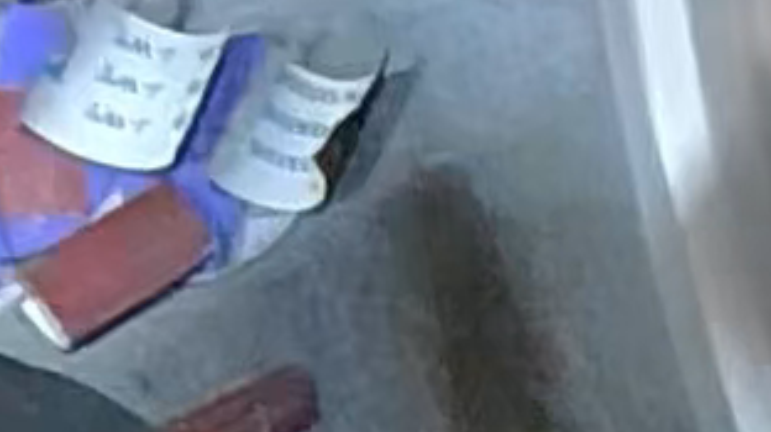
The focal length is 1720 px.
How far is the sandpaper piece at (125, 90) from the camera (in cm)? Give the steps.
Endpoints: (147, 16), (86, 163)
Real size ≈ 8.6 cm
Size in the image = √((147 − 86)² + (163 − 16)²) = 159 px
Distance = focal length × real size ÷ size in the image = 1720 × 8.6 ÷ 159 = 93.0 cm
